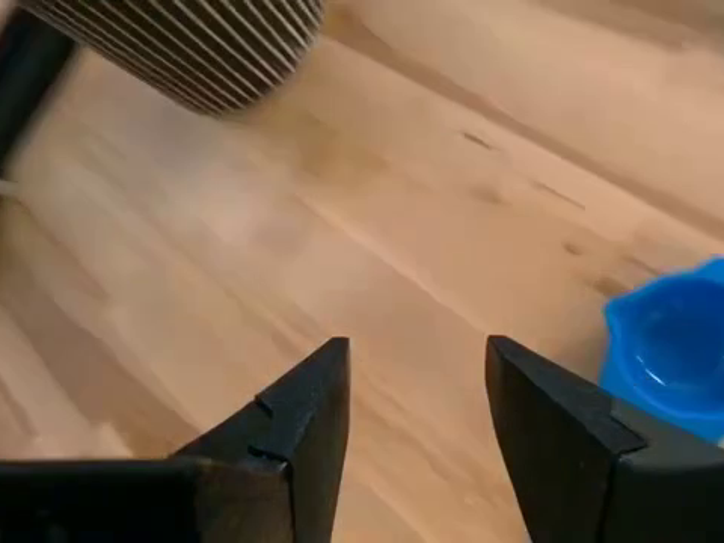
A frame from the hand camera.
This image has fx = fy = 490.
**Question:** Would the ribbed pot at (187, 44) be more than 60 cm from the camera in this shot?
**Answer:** no

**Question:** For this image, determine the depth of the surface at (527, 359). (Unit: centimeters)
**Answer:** 9.0 cm

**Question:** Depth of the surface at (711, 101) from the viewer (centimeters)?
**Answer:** 20.5 cm

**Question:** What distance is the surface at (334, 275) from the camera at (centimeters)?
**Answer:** 26.1 cm

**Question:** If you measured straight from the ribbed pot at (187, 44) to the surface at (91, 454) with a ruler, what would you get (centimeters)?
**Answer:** 24.6 cm

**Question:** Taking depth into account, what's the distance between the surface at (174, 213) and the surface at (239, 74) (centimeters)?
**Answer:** 9.6 cm

